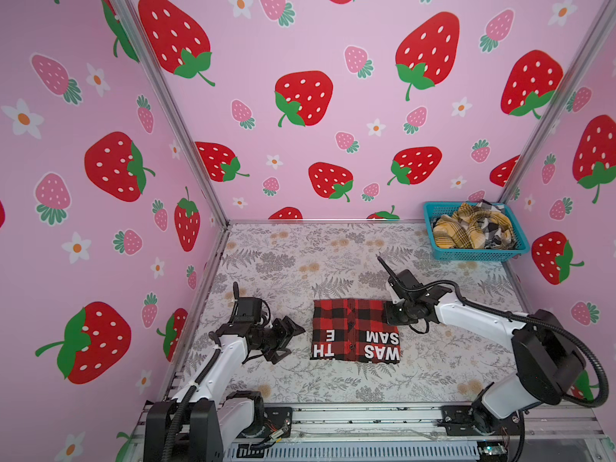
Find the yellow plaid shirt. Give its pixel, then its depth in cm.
(485, 225), 107.0 cm
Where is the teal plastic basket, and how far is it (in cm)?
(432, 210), 117.4 cm
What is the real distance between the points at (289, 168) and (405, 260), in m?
0.576
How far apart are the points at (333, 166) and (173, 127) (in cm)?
53.7
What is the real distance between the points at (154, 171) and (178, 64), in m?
0.310
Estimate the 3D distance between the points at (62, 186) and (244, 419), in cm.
60.1
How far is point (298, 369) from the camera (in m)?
0.845
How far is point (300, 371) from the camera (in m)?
0.843
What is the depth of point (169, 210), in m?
0.888
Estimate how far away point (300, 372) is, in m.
0.843
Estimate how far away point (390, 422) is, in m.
0.766
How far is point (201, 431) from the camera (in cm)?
40.1
